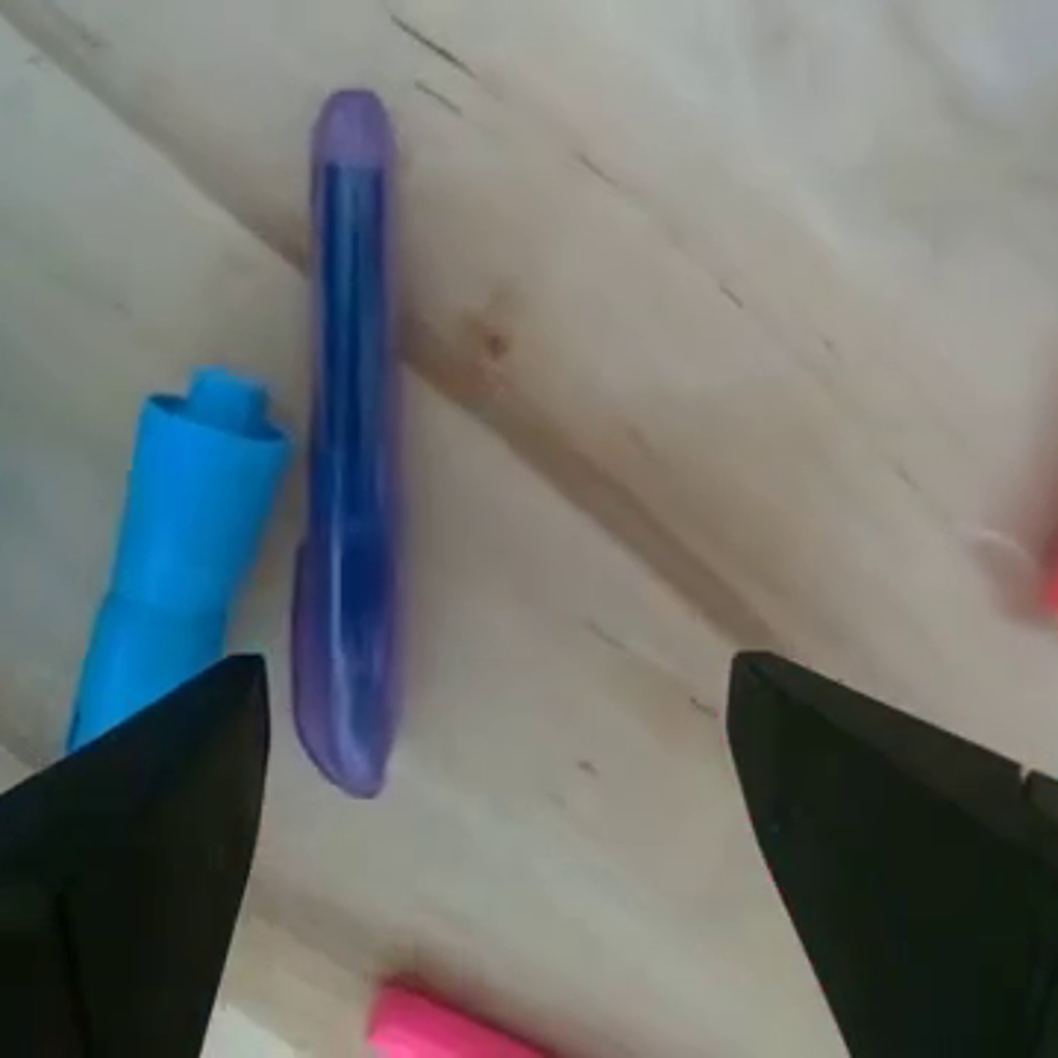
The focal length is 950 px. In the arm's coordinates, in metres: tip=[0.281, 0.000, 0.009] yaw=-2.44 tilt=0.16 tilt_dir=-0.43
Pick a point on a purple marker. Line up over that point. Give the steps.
Purple marker: pixel (345, 615)
Spot straight below the gripper: (507, 636)
Offset right in the picture ≈ -0.021 m
Offset up in the picture ≈ 0.006 m
Picture right, in the arm's axes = (cos(yaw), sin(yaw)) = (cos(-2.44), sin(-2.44)) = (-0.764, -0.645)
Picture up, in the arm's axes = (-sin(yaw), cos(yaw)) = (0.645, -0.764)
Move = offset right × picture right + offset up × picture up = -0.021 × (-0.764, -0.645) + 0.006 × (0.645, -0.764) = (0.020, 0.009) m
Goal = tip + move = (0.281, 0.000) + (0.020, 0.009) = (0.301, 0.009) m
Distance to move = √(0.020² + 0.009²) = 0.022 m
Lined up before the move (within 0.02 m)? 0.022 ≥ 0.02, so no
